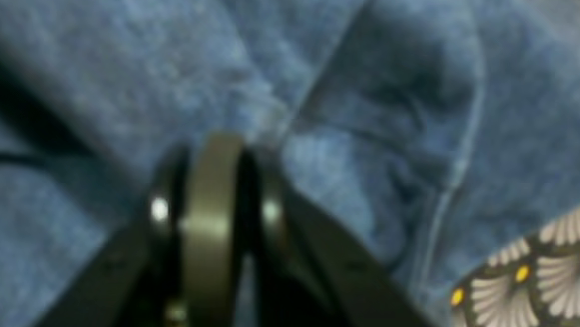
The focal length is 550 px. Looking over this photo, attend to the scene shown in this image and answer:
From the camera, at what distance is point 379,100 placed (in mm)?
152

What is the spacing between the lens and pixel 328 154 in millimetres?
157

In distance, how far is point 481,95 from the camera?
143 millimetres

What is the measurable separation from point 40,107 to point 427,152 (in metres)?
0.10

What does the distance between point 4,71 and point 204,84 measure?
49 mm

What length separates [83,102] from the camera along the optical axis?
0.13 metres

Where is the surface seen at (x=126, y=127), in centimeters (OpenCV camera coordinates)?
(-4.0, -0.9, 13.1)

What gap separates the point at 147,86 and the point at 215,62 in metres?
0.02

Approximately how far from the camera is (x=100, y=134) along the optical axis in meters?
0.13

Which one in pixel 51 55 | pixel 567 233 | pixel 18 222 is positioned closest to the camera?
pixel 51 55

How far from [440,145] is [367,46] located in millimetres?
32

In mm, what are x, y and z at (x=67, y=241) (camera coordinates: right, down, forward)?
(-64, 22, 150)

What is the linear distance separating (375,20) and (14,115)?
9.6 centimetres

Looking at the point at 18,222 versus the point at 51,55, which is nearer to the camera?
the point at 51,55

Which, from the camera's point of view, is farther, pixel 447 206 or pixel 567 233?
pixel 567 233

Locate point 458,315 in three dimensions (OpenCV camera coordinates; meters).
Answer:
(0.061, 0.055, 0.200)

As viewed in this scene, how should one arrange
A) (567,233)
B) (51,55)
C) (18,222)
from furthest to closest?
1. (567,233)
2. (18,222)
3. (51,55)

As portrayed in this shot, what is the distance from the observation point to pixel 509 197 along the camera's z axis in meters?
0.15

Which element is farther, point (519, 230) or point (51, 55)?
point (519, 230)

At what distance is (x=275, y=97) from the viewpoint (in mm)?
146

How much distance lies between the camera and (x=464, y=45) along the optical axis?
0.462 ft

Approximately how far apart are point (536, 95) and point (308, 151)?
5.9 centimetres

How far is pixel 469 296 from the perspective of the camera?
0.20 m
